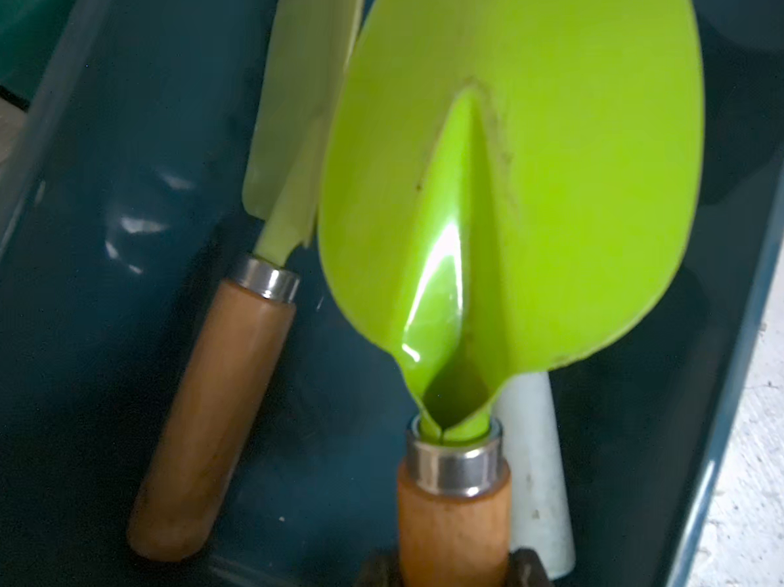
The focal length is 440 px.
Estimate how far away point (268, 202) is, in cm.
13.0
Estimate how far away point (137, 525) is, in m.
0.132
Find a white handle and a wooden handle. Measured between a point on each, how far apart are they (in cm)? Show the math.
White handle: at (526, 437), depth ≈ 13.3 cm
Wooden handle: at (233, 361), depth ≈ 12.9 cm
Offset in the image plane ≈ 9.0 cm
Depth offset = 13.3 - 12.9 = 0.4 cm
Distance = √(offset in the image plane² + depth offset²) = √(9.0² + 0.4²) = 9.0 cm
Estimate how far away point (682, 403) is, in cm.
11.7
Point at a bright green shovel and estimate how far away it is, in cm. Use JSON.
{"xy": [517, 145], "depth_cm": 7.3}
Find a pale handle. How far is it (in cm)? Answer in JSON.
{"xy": [452, 533], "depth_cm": 7.3}
